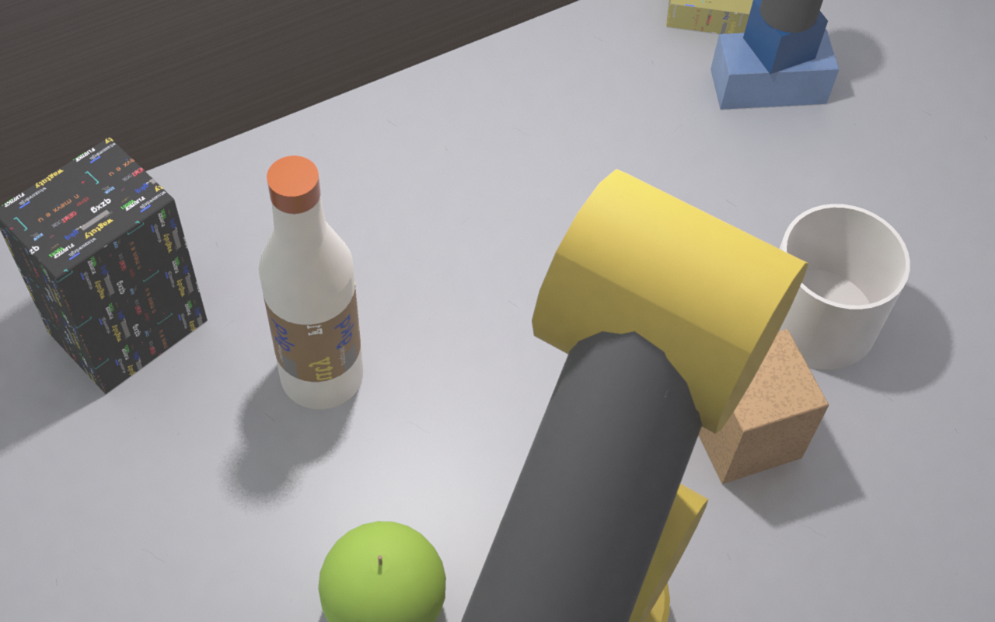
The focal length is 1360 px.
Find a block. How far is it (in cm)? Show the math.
Location: (782, 43)
Opposite edges: (744, 33), (818, 47)
Apparent size = √((818 - 744)² + (47 - 33)²) = 75 px
Actual size ≈ 6.1 cm
Depth = focal length × actual size / apparent size = 1360 × 6.1 / 75 = 110.6 cm
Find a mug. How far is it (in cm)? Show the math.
Location: (846, 275)
Opposite edges: (843, 367), (845, 205)
Apparent size = √((845 - 843)² + (367 - 205)²) = 162 px
Actual size ≈ 11.8 cm
Depth = focal length × actual size / apparent size = 1360 × 11.8 / 162 = 99.1 cm
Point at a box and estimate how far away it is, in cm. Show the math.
Location: (769, 416)
Opposite edges: (720, 481), (809, 370)
Apparent size = √((809 - 720)² + (481 - 370)²) = 142 px
Actual size ≈ 10.1 cm
Depth = focal length × actual size / apparent size = 1360 × 10.1 / 142 = 96.7 cm
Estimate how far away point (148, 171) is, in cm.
107.5
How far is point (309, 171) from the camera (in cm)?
79.0
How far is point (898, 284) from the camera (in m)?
0.956
